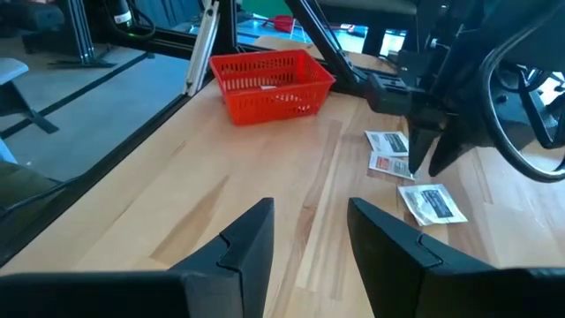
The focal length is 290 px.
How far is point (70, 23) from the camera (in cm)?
215.2
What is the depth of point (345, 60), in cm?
46.3
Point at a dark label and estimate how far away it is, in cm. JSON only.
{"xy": [433, 195], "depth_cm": 32.3}
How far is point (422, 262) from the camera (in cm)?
6.0
